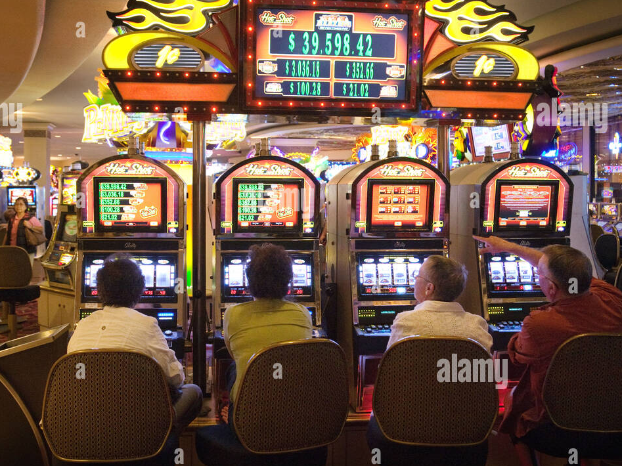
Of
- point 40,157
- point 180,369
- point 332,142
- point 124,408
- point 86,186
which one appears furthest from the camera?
point 332,142

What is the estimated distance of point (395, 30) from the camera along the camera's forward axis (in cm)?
366

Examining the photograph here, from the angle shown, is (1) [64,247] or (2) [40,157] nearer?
(1) [64,247]

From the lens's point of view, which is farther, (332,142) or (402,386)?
(332,142)

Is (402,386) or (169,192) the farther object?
(169,192)

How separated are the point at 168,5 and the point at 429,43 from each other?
1.64 metres

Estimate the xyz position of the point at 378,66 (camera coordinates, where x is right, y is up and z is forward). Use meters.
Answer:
(0.41, 1.01, 3.66)

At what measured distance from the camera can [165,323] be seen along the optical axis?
12.4 ft

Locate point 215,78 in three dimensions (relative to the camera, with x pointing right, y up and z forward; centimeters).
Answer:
(-57, 92, 352)

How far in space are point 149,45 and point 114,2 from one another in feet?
12.3

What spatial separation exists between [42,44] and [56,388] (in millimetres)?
7146

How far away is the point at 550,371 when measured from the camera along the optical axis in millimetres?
2554

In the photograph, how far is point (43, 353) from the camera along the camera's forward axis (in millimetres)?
2843

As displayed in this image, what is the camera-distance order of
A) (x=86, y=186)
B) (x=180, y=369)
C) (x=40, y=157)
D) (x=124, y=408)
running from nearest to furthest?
(x=124, y=408) < (x=180, y=369) < (x=86, y=186) < (x=40, y=157)

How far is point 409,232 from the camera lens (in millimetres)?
4113

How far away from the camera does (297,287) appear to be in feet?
12.8

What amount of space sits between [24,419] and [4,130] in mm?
18282

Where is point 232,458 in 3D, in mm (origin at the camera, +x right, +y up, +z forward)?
(-315, -900, 2365)

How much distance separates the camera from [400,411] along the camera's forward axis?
7.87 feet

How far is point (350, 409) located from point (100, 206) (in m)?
2.10

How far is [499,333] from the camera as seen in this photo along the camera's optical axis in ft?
13.1

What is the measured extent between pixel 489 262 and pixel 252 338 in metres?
2.23

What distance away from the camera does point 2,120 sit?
15.3 meters
